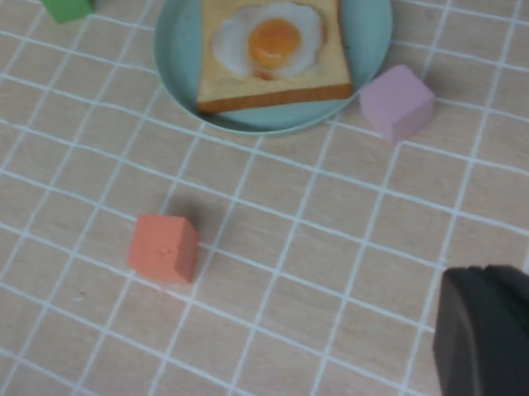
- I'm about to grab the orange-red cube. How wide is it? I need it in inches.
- 1.9 inches
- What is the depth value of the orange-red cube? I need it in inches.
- 16.0 inches
